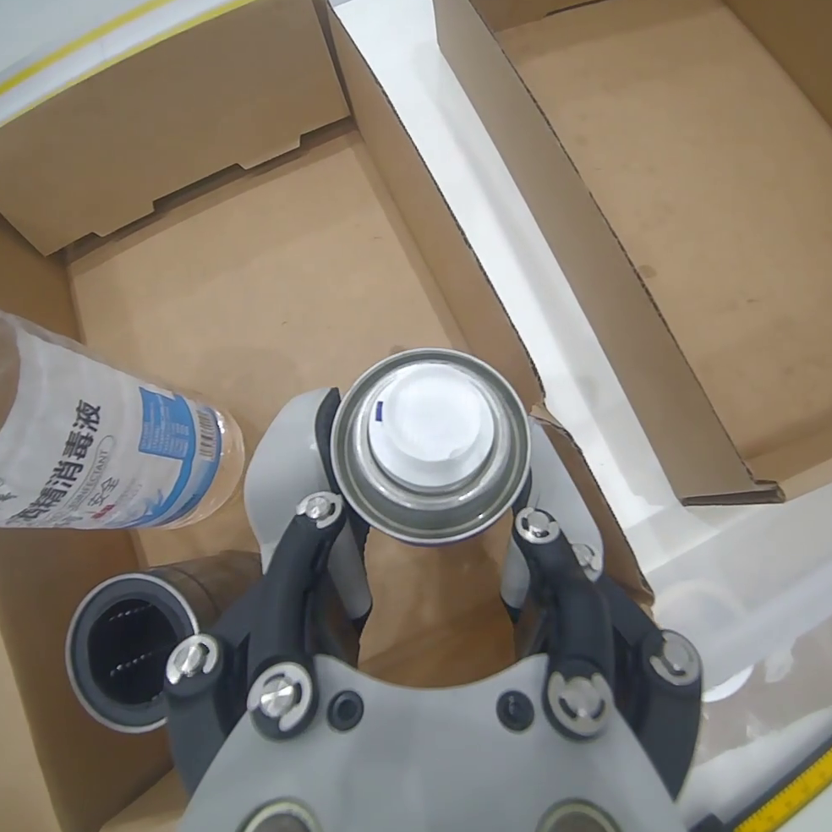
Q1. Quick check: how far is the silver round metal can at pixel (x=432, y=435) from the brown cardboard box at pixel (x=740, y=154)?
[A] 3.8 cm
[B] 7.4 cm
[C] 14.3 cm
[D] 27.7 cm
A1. [D]

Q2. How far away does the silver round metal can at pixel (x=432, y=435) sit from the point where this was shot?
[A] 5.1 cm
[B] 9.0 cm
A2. [B]

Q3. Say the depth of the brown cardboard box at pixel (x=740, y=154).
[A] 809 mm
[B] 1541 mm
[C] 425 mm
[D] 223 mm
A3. [D]

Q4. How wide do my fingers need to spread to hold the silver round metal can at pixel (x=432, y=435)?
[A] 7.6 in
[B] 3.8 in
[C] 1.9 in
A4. [C]

